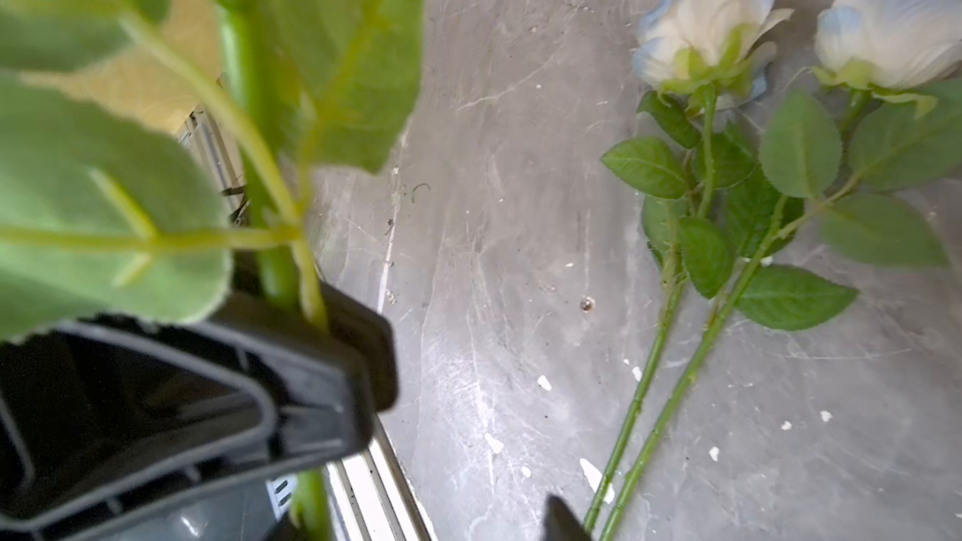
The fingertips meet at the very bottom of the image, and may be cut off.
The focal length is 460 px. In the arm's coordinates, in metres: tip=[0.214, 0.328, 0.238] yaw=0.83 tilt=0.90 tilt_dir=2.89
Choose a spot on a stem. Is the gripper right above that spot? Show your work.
Stem: pixel (719, 319)
Where the gripper would land: (612, 451)
Error right in the picture ~ 0.067 m
Error up in the picture ~ 0.069 m
Picture right, in the arm's axes = (cos(yaw), sin(yaw)) = (cos(0.83), sin(0.83)) = (0.675, 0.738)
Picture up, in the arm's axes = (-sin(yaw), cos(yaw)) = (-0.738, 0.675)
Move = error right * picture right + error up * picture up = 0.067 * (0.675, 0.738) + 0.069 * (-0.738, 0.675) = (-0.006, 0.096) m
Target = tip + move = (0.214, 0.328) + (-0.006, 0.096) = (0.208, 0.424) m
Length of the move = sqrt((-0.006)**2 + 0.096**2) = 0.096 m
Lined up (within 0.02 m)? 0.096 >= 0.02, so no
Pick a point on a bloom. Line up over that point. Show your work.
Bloom: pixel (909, 14)
Where the gripper would land: (612, 451)
Error right in the picture ~ 0.158 m
Error up in the picture ~ 0.183 m
Picture right, in the arm's axes = (cos(yaw), sin(yaw)) = (cos(0.83), sin(0.83)) = (0.675, 0.738)
Picture up, in the arm's axes = (-sin(yaw), cos(yaw)) = (-0.738, 0.675)
Move = error right * picture right + error up * picture up = 0.158 * (0.675, 0.738) + 0.183 * (-0.738, 0.675) = (-0.028, 0.240) m
Target = tip + move = (0.214, 0.328) + (-0.028, 0.240) = (0.186, 0.568) m
Length of the move = sqrt((-0.028)**2 + 0.240**2) = 0.242 m
Already lined up (within 0.02 m)? 0.242 >= 0.02, so no
